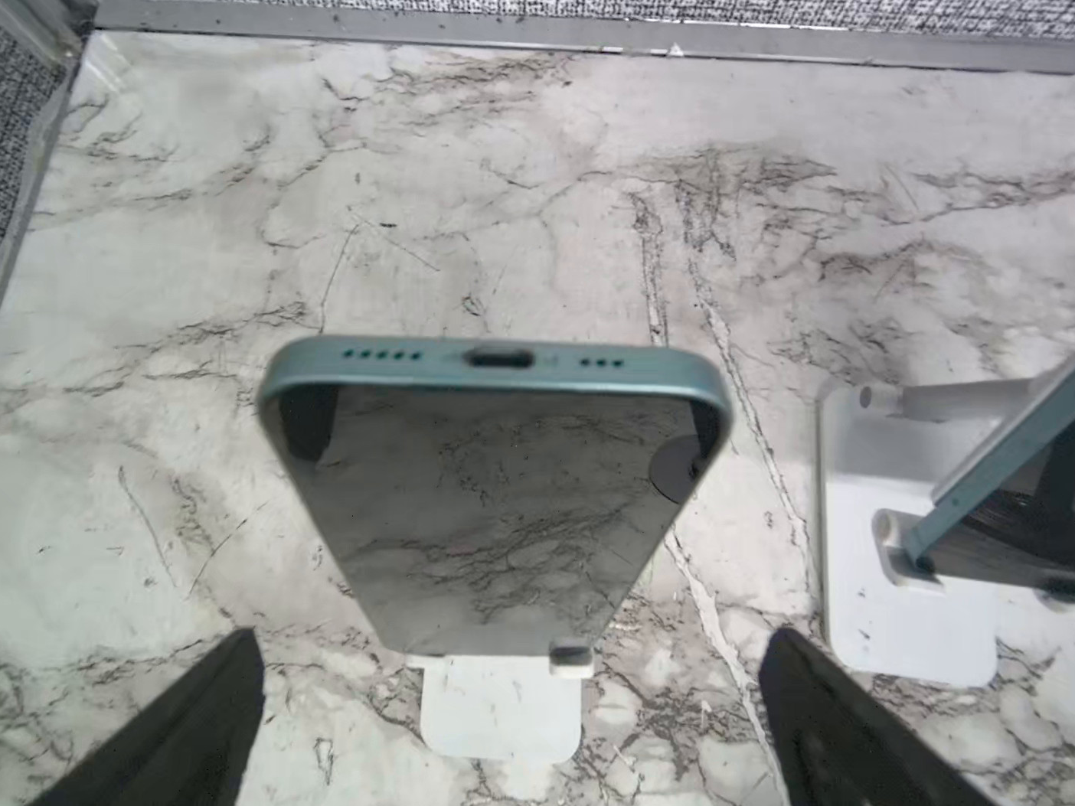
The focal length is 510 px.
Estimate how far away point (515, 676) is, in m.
0.21
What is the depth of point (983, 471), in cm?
15.1
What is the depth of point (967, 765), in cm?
20.3
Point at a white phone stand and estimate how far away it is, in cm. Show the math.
Position in the image: (498, 706)
Edge pixels: (420, 710), (581, 710)
Size in the image = 581 - 420 = 161 px
True size ≈ 6.5 cm
Distance = focal length · true size / size in the image = 510 · 6.5 / 161 = 20.6 cm
